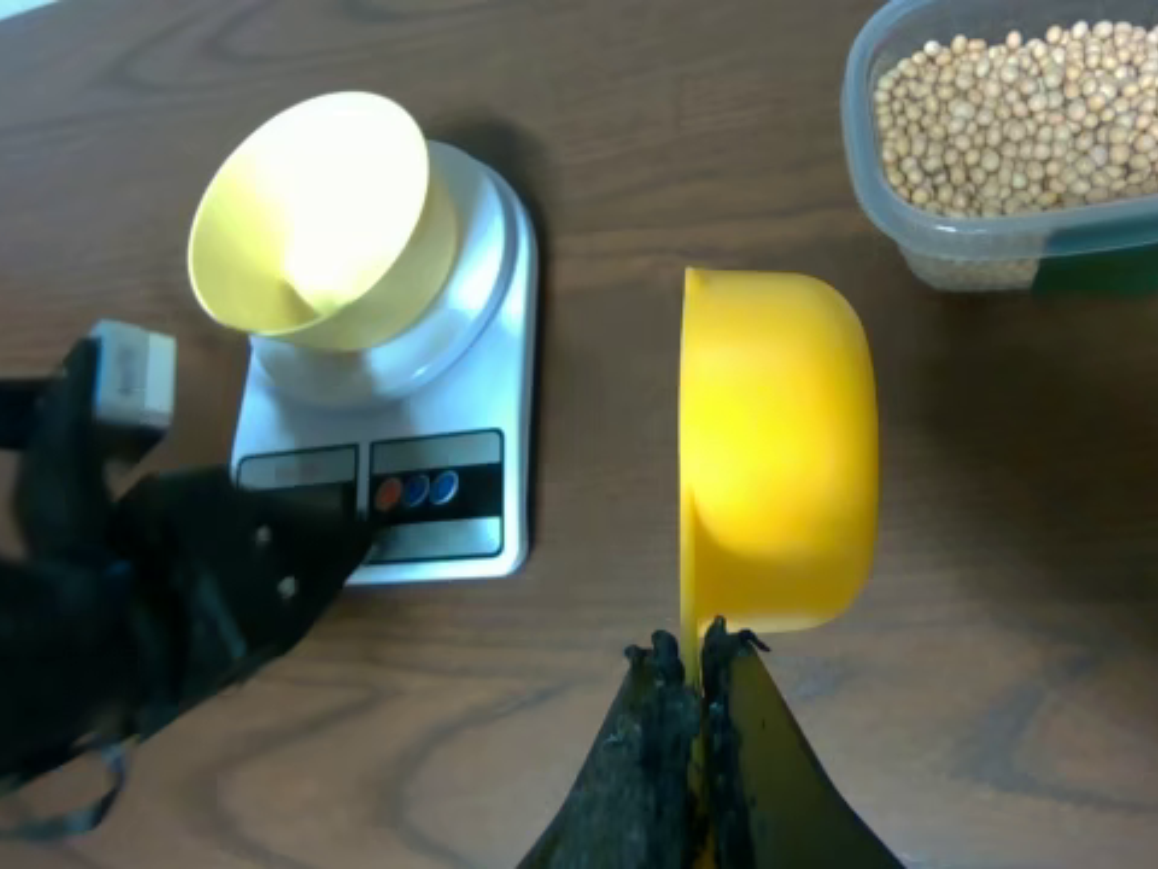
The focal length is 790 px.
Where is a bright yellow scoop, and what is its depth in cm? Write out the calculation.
Position in the image: (780, 411)
Opposite edges: (681, 470), (876, 470)
Size in pixels = 876 - 681 = 195 px
Physical size: about 2.6 cm
Depth = focal length * physical size / size in pixels = 790 * 2.6 / 195 = 10.5 cm
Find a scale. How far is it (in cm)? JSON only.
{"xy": [382, 430], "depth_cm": 35.4}
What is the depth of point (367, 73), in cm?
47.7
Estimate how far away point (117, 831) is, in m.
0.348
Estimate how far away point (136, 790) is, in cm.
35.3
